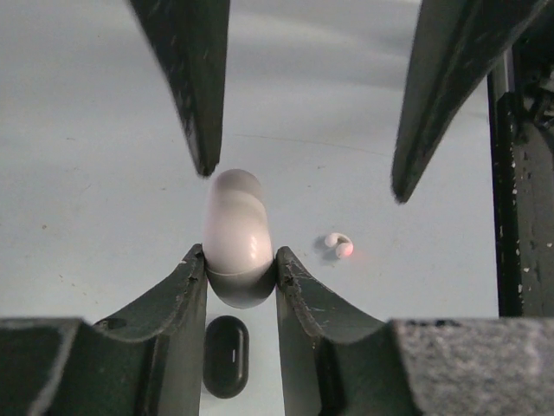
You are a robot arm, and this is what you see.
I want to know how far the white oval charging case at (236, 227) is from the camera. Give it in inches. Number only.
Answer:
4.9
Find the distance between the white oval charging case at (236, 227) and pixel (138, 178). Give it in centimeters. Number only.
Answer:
30.0
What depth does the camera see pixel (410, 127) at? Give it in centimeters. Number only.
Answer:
11.8
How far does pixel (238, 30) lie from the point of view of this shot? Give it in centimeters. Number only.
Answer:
47.3
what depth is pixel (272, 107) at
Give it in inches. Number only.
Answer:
17.1
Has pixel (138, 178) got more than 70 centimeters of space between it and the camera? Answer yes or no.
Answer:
no
